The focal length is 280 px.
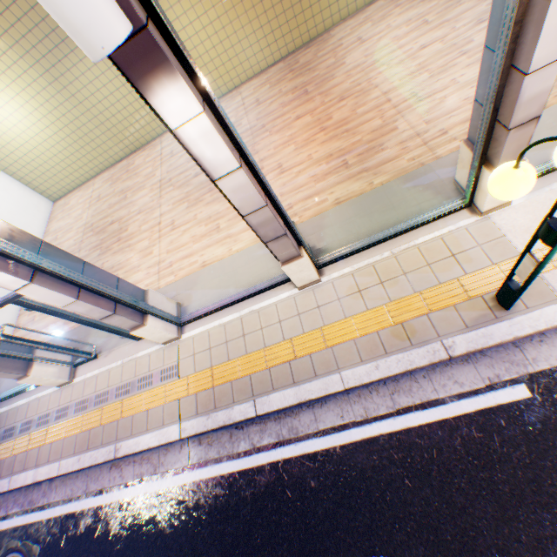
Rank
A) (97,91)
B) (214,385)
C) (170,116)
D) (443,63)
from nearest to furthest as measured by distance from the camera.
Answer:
(170,116)
(214,385)
(443,63)
(97,91)

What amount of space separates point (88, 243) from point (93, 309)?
5.48 m

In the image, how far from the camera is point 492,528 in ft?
9.44

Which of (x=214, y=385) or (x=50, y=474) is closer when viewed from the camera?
(x=214, y=385)

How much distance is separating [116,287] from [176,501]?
3431 mm

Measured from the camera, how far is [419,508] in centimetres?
316

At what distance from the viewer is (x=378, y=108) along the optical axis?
5.87 meters

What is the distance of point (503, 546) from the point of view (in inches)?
110

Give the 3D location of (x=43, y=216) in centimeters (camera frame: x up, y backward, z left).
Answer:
(224, -1005, 846)

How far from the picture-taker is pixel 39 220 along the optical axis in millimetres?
9836

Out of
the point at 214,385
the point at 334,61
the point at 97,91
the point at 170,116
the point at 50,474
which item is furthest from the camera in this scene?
the point at 97,91

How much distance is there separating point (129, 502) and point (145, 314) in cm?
307

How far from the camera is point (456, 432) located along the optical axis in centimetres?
331

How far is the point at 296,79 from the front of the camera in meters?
7.60

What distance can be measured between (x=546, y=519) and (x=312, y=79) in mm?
9029

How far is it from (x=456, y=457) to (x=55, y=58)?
1177cm

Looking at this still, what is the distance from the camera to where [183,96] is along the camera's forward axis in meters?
2.03

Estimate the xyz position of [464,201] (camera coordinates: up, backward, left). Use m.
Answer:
(1.15, -4.17, -2.78)

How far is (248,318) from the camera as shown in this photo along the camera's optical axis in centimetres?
491

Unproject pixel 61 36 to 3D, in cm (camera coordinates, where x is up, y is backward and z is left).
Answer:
(601, -693, 541)

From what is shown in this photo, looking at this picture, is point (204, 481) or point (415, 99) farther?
point (415, 99)

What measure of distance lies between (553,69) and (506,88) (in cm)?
32

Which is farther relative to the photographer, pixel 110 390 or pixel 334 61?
pixel 334 61
